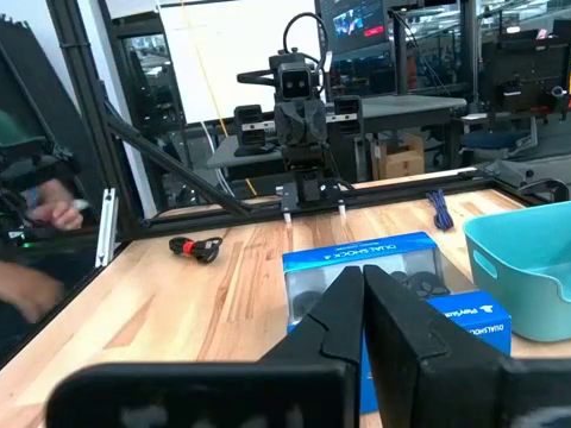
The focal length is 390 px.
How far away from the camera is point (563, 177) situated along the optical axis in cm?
311.9

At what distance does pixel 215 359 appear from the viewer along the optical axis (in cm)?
39.1

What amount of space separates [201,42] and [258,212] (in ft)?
7.776

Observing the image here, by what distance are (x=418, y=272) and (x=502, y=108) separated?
2153 millimetres

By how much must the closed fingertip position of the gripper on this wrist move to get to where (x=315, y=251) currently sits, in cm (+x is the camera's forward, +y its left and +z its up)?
(32.7, -1.3, -2.3)

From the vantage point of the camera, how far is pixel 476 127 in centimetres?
254.0

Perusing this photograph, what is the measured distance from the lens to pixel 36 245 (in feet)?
2.630

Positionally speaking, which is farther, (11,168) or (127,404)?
(11,168)

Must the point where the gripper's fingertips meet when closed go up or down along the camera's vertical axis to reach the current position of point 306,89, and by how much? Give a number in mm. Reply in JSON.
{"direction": "up", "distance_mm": 207}

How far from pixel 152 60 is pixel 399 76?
8.072ft

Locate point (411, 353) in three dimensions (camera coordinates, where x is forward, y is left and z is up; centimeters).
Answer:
(6.0, -2.0, -2.2)

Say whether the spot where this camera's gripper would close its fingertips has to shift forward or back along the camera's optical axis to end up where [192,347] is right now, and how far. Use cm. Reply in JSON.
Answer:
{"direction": "forward", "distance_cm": 30.9}

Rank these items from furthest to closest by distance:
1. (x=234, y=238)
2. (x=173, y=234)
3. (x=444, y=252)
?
(x=173, y=234) > (x=234, y=238) > (x=444, y=252)

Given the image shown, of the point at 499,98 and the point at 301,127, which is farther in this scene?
the point at 499,98

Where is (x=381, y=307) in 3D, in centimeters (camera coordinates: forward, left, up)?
(7.8, -2.0, -1.9)

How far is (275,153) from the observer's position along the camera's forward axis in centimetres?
107.8

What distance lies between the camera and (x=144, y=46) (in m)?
3.283

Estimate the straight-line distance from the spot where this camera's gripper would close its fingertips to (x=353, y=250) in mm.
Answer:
318

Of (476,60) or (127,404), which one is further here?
(476,60)

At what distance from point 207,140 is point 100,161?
241.7cm

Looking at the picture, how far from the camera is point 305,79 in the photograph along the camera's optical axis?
0.578 metres

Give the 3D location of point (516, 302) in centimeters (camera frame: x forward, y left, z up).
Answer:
(32.3, -20.7, -7.9)

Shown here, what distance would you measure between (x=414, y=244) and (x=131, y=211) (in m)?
0.553

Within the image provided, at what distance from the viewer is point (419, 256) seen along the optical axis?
1.314 ft

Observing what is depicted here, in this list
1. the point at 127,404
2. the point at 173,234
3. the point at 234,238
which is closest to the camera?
the point at 127,404

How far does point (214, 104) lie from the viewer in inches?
114.09
